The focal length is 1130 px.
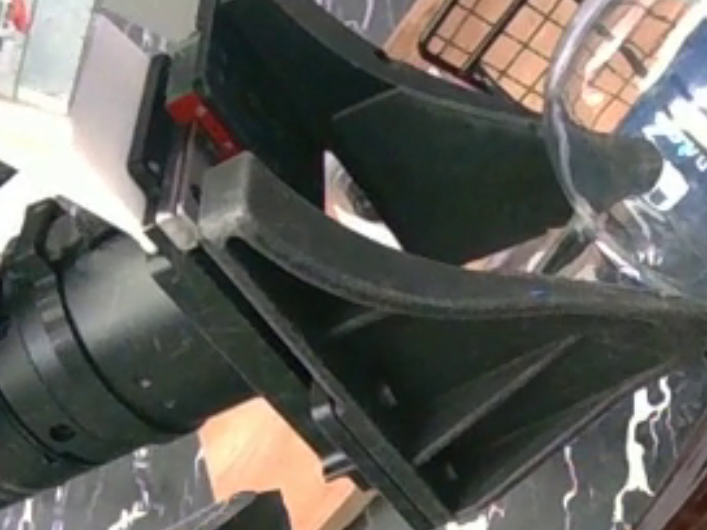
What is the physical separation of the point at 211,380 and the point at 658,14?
13.2 cm

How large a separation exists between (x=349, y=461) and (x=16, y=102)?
0.354 ft

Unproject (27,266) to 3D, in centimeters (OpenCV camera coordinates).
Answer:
(-7.3, 0.1, 28.4)

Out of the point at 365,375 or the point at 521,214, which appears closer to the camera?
the point at 365,375

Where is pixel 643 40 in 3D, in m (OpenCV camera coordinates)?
(0.061, -0.048, 0.235)

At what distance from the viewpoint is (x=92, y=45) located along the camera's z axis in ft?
0.81

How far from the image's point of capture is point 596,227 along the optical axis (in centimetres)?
25.1

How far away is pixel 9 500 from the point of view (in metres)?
0.30

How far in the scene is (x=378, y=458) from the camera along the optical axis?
0.25m

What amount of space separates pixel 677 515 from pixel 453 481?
0.418ft

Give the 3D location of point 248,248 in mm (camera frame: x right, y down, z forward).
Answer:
(-19, -3, 225)

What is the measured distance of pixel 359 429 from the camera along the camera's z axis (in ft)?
0.81

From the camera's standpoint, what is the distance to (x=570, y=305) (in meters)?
0.25

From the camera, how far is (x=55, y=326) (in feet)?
0.91

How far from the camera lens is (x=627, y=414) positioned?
459 millimetres

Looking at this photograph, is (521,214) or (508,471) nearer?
(508,471)

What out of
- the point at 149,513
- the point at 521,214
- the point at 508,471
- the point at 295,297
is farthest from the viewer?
the point at 149,513

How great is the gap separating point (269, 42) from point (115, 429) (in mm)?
101

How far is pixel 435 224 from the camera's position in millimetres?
323

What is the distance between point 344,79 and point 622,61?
3.23 inches

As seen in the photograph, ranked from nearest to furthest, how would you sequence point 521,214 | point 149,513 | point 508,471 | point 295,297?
1. point 295,297
2. point 508,471
3. point 521,214
4. point 149,513

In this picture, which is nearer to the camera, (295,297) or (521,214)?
(295,297)

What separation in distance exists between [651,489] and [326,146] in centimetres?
21.6
